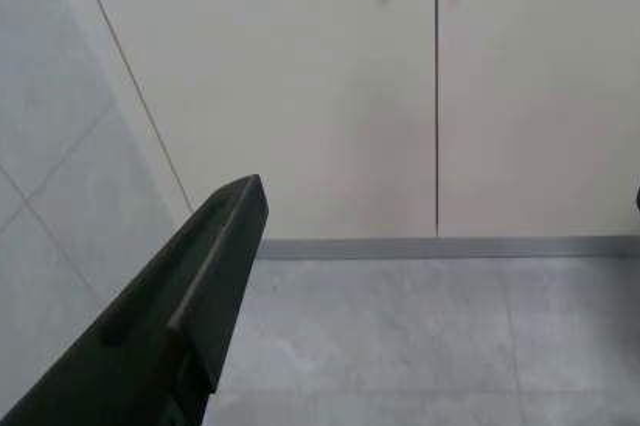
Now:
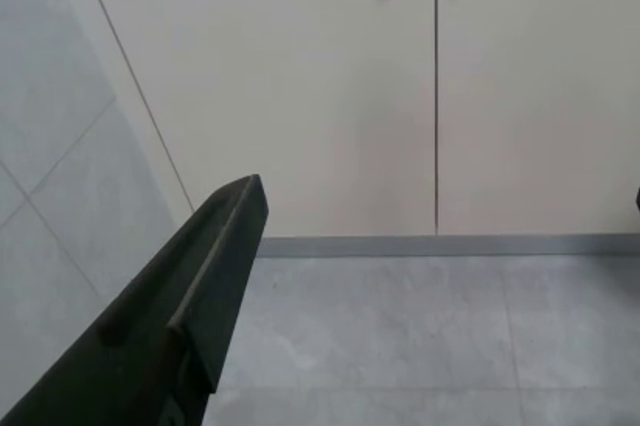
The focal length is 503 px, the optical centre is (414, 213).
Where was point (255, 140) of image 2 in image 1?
[255, 142]
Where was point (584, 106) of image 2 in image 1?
[585, 108]
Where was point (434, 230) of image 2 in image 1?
[434, 232]
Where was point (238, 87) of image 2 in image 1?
[238, 89]
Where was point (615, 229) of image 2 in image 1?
[617, 231]
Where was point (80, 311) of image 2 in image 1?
[79, 314]
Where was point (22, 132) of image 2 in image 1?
[21, 135]
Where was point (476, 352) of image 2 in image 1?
[476, 354]
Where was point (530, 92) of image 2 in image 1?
[531, 94]
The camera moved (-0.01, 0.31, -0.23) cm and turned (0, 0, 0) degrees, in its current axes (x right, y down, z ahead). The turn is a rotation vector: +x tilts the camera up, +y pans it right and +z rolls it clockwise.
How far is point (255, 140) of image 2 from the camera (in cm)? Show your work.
Same point in image 1: (255, 142)
Lens distortion: small
Without the rotation = (255, 142) rotated by (0, 0, 0) degrees = (255, 142)
Disparity in y = 142 − 140 = 2 px, too small to triangulate
Depth ≈ 72.2 cm
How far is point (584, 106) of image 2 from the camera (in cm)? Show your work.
Same point in image 1: (585, 108)
Lens distortion: small
Without the rotation = (585, 108) rotated by (0, 0, 0) degrees = (585, 108)
Disparity in y = 108 − 106 = 2 px, too small to triangulate
Depth ≈ 68.5 cm
